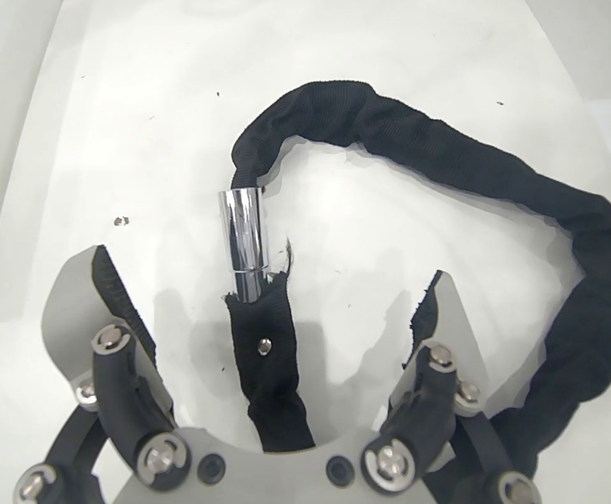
| the point at (x=441, y=260)–the point at (x=49, y=263) distance (mm) | 216 |
| the point at (x=441, y=260) distance from viewpoint (mm) | 158 |
| estimated 3D distance, the point at (x=318, y=498) to the point at (x=350, y=463) (mm) | 9 |
| est. distance the point at (x=427, y=263) to the point at (x=320, y=162) (mm) | 81 |
| the point at (x=320, y=162) camera range (mm) | 178 |
| greater camera distance (the point at (x=49, y=263), the point at (x=318, y=498)) | point at (x=49, y=263) |
